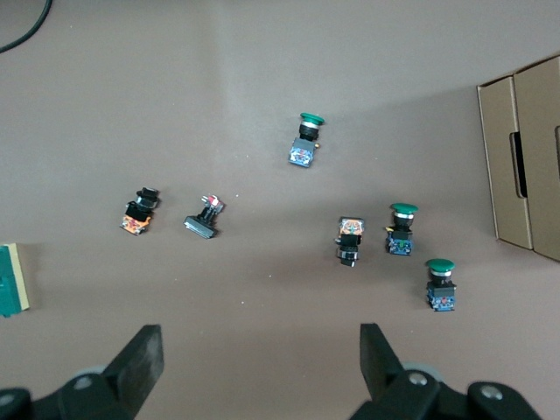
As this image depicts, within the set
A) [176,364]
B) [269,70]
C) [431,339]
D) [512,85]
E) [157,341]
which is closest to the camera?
[157,341]

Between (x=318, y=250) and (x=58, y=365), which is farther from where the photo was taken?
(x=58, y=365)

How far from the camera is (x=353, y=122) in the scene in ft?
1.742

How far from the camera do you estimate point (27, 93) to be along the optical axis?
21.91 inches

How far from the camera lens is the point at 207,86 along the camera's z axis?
1.765 ft

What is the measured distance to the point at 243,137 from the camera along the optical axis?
54.5 centimetres

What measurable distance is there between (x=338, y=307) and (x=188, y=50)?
48.5cm

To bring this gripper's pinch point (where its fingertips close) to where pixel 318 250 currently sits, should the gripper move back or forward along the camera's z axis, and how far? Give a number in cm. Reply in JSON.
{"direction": "forward", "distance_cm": 39.8}

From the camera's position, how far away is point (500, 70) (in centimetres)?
50.8

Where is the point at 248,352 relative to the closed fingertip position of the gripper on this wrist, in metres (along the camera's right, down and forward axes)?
(-0.050, 0.189, 0.432)

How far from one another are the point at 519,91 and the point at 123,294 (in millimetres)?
674

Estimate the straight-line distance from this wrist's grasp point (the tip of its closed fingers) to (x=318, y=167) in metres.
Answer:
0.407

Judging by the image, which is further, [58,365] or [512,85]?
[58,365]

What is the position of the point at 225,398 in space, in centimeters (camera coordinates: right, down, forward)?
(-10.4, 34.0, 61.1)

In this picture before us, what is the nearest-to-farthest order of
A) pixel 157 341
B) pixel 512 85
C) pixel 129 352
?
1. pixel 129 352
2. pixel 157 341
3. pixel 512 85

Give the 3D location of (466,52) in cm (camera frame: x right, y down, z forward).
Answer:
(27.9, -24.0, 50.8)

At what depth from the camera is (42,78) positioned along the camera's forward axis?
1.810 feet

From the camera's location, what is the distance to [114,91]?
1.797 feet

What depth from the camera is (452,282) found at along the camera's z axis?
55.0cm

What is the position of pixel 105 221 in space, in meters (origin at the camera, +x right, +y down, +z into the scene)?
(-0.304, 0.018, 0.579)

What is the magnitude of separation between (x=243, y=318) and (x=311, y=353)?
0.132 m

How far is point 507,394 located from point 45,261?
699mm

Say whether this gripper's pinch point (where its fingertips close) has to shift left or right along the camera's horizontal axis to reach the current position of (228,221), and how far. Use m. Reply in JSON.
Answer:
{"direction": "left", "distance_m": 0.078}

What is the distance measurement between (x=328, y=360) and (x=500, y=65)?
54.9 cm

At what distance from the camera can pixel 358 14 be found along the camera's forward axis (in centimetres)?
51.0

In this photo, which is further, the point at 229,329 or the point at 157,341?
the point at 229,329

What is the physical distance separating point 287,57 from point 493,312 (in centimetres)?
53.4
